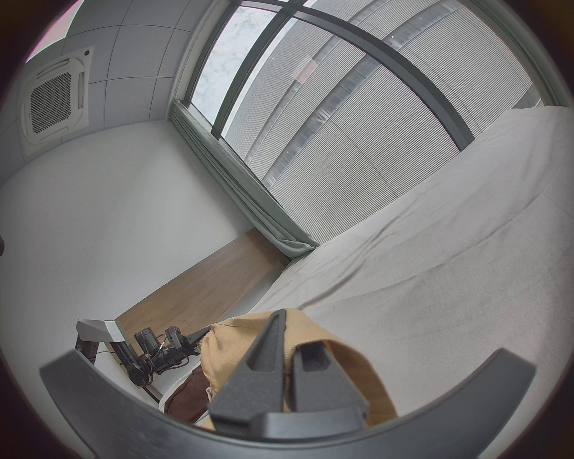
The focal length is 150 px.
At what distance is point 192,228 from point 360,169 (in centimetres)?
133.1

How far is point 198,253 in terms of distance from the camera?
1.063 m

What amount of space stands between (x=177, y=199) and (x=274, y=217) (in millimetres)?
882

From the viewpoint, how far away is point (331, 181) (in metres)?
1.072

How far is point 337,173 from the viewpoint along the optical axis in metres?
1.028

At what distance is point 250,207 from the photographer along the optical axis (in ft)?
4.386

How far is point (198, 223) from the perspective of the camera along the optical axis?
1187 millimetres

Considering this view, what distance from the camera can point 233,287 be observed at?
104.4 centimetres

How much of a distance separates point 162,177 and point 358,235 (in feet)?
5.557

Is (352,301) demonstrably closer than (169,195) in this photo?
Yes

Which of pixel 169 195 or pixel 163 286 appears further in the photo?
pixel 169 195

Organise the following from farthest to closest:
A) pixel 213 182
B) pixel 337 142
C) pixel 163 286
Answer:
pixel 213 182, pixel 337 142, pixel 163 286

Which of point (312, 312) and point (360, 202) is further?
point (360, 202)

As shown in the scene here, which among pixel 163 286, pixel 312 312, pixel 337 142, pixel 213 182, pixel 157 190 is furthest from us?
pixel 213 182

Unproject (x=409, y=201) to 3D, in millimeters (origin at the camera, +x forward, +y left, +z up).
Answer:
(604, -580, 134)

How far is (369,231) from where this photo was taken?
2.315ft

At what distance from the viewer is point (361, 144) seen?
0.877 m

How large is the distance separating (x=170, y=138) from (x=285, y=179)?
62.62 inches

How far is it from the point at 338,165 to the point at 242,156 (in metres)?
0.930

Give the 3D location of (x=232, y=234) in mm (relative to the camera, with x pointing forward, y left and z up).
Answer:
(1323, 477, -42)

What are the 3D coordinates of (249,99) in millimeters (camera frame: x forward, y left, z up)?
(1125, 339, 1187)

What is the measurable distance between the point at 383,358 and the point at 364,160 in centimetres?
104.9

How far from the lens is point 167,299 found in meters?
0.764
